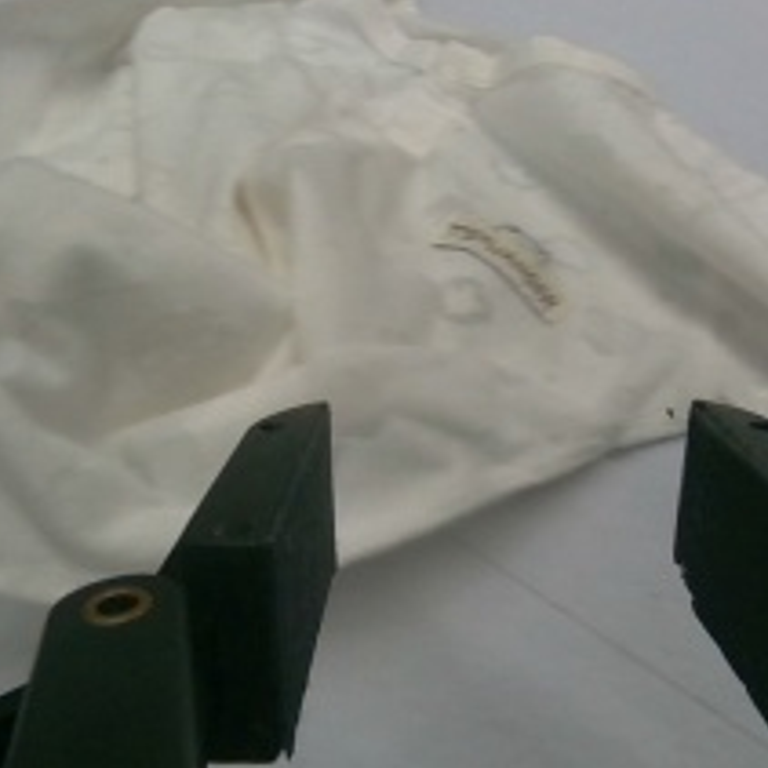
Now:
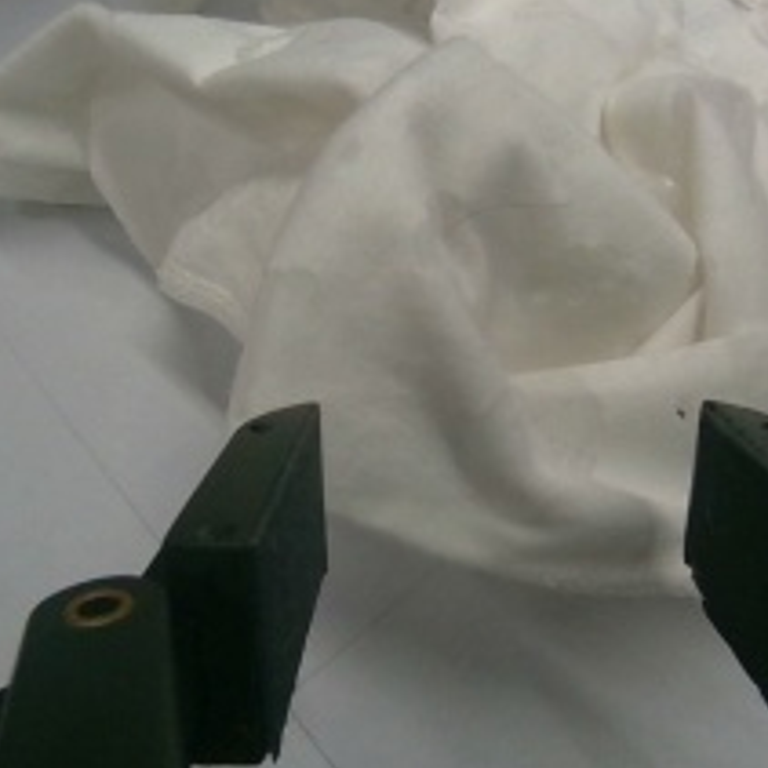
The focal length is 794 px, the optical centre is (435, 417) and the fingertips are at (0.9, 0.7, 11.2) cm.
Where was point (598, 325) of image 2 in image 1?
[210, 371]
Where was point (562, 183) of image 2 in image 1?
[140, 266]
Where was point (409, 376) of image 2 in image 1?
out of view
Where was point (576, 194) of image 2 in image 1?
[158, 272]
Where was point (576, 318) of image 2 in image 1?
[187, 369]
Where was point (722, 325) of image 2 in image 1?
[307, 355]
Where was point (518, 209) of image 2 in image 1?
[102, 295]
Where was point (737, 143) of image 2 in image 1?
[350, 196]
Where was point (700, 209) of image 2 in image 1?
[294, 259]
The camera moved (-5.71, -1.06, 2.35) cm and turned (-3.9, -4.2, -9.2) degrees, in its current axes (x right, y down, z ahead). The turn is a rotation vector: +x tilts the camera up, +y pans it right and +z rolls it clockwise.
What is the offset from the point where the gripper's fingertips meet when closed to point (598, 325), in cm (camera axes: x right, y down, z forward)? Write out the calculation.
In image 1: (210, 371)
Lens distortion: small
Without the rotation = (210, 371) rotated by (3.9, 4.2, 9.2) degrees = (284, 287)
Parallax in x = 284 − 598 = -314 px
Pixels from centre = 284 − 435 = -151 px
Depth = (focal length × move right − pixels from centre × move ahead) ÷ parallax = (794 × (-5.71) − (-151) × 2.35) ÷ (-314) = (-4533.74 − (-354.85)) ÷ (-314) = -4178.89 ÷ (-314) = 13.3 cm
Right of the camera = (x − centre x) × depth ÷ focal length = (598 − 435) × 13.3 ÷ 794 = 2.7 cm
Down from the camera = (y − centre y) × depth ÷ focal length = (325 − 417) × 13.3 ÷ 794 = -1.5 cm
Offset = (right, down, depth) − fingertips = (2.7, -1.5, 13.3) − (0.9, 0.7, 11.2) = (1.8, -2.2, 2.1) cm
Would closing now pinch that exact spot? no
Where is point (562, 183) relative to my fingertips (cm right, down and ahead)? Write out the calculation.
In image 1: (140, 266)
Lens distortion: small
Without the rotation = (140, 266) rotated by (3.9, 4.2, 9.2) degrees = (232, 173)
Parallax in x = 232 − 562 = -330 px
Pixels from centre = 232 − 435 = -203 px
Depth = (focal length × move right − pixels from centre × move ahead) ÷ parallax = (794 × (-5.71) − (-203) × 2.35) ÷ (-330) = (-4533.74 − (-477.05)) ÷ (-330) = -4056.69 ÷ (-330) = 12.3 cm
Right of the camera = (x − centre x) × depth ÷ focal length = (562 − 435) × 12.3 ÷ 794 = 2.0 cm
Down from the camera = (y − centre y) × depth ÷ focal length = (183 − 417) × 12.3 ÷ 794 = -3.6 cm
Offset = (right, down, depth) − fingertips = (2.0, -3.6, 12.3) − (0.9, 0.7, 11.2) = (1.1, -4.3, 1.1) cm
Would closing now pinch that exact spot? no
